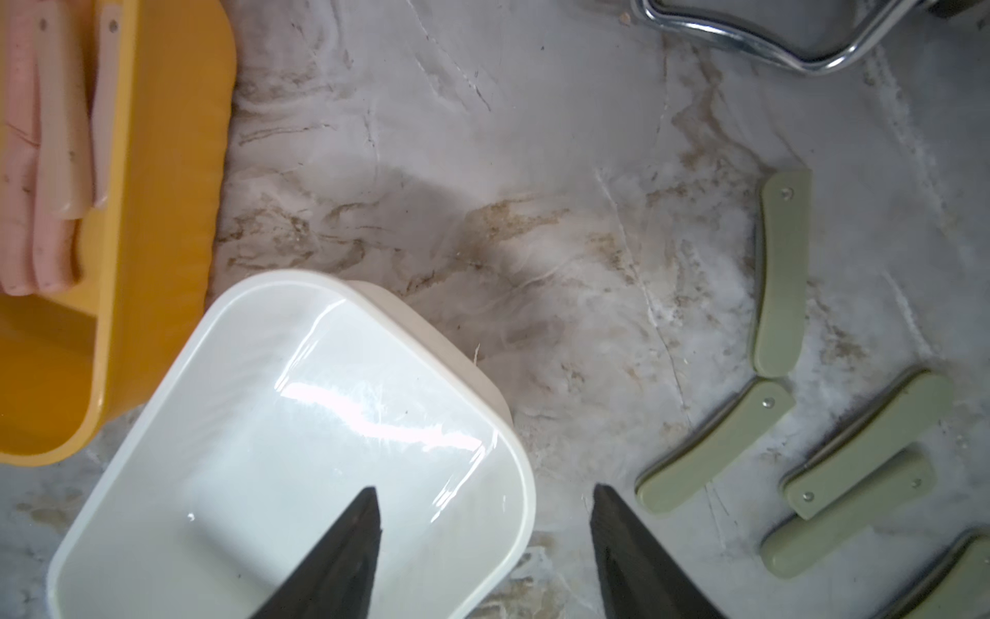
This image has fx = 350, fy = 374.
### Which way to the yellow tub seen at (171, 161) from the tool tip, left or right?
Looks like left.

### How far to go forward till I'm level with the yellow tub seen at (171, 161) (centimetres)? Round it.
About 10 centimetres.

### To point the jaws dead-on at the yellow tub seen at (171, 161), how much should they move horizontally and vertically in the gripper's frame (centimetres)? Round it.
You'd move 14 centimetres left and 7 centimetres up.

